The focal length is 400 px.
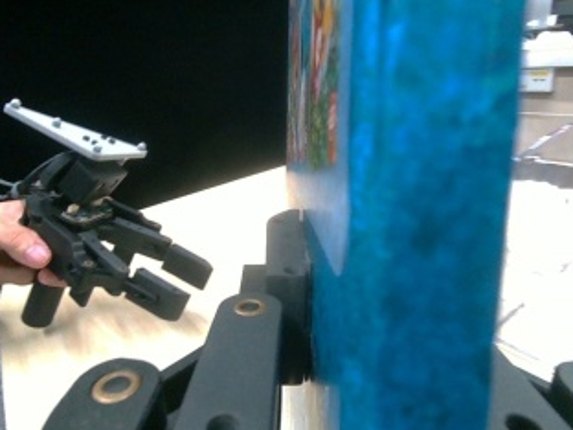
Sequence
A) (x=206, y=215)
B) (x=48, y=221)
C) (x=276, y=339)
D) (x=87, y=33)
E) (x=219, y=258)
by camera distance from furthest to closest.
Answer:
(x=87, y=33), (x=206, y=215), (x=219, y=258), (x=48, y=221), (x=276, y=339)

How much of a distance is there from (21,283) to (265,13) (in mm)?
1231

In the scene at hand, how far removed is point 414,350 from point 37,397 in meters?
0.31

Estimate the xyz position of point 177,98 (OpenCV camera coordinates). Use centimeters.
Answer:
(-31.5, -33.6, 114.2)

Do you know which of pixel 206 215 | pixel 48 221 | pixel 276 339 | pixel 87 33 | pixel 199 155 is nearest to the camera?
pixel 276 339

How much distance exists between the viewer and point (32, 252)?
26.0 centimetres

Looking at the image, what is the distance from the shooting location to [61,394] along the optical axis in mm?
266

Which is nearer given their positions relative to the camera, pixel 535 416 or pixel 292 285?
pixel 535 416

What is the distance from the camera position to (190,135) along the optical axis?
1.20 metres

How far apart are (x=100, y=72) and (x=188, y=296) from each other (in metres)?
0.89

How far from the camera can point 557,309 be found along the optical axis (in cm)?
28.8

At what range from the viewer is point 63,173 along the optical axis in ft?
0.90

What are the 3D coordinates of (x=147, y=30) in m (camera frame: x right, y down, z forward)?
(-0.364, -0.484, 1.034)

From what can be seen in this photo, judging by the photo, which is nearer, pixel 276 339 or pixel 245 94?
pixel 276 339

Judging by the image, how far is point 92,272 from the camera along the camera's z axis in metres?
0.26

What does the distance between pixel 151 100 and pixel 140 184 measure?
23.8 cm

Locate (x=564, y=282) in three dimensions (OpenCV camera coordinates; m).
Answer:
(0.217, 0.052, 0.314)

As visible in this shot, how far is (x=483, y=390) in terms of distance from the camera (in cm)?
3.9

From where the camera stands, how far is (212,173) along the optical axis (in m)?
1.29

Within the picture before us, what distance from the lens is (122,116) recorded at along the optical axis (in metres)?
1.03

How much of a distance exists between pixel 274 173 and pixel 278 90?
2.674ft

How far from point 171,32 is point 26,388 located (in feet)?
3.38
